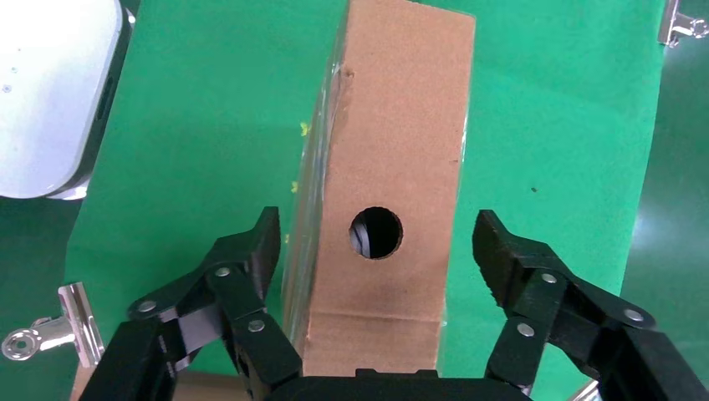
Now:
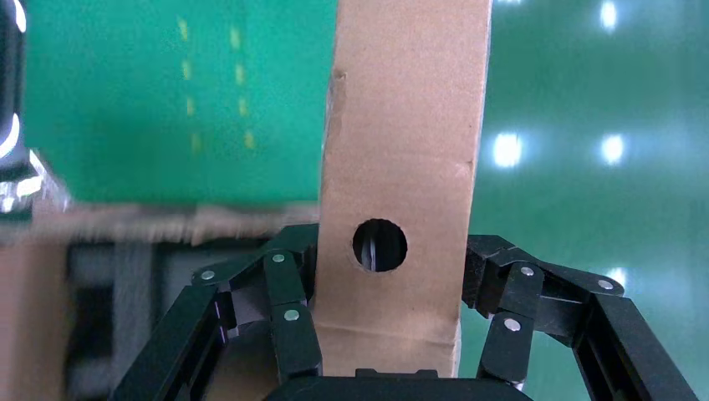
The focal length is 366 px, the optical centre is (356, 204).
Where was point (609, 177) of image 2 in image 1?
out of view
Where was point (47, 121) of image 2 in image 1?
[102, 244]
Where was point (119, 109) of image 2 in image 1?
[192, 240]
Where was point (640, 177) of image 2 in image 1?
out of view
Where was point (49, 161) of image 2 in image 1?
[90, 298]
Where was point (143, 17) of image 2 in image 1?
[252, 123]
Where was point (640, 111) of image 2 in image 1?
out of view
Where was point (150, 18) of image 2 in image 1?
[261, 126]
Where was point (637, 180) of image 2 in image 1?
out of view
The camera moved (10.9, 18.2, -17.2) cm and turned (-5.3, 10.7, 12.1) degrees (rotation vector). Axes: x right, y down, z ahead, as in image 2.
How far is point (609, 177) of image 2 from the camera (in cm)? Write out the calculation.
Match in image 1: out of view, so can't triangulate
Depth ≈ 72.2 cm
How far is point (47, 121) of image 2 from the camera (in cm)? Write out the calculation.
Match in image 1: (102, 244)
Lens distortion: small
With the camera's turn undone = (102, 244) rotated by (5.3, -10.7, -12.1) degrees = (3, 282)
Disparity in y = 282 - 121 = 161 px
Pixels from centre = 282 - 204 = 78 px
Depth = (focal length * move down - pixels from centre * move ahead) / disparity = (366 * 18.2 - 78 * (-17.2)) / 161 = (6661.2 - (-1341.6)) / 161 = 8002.8 / 161 = 49.7 cm
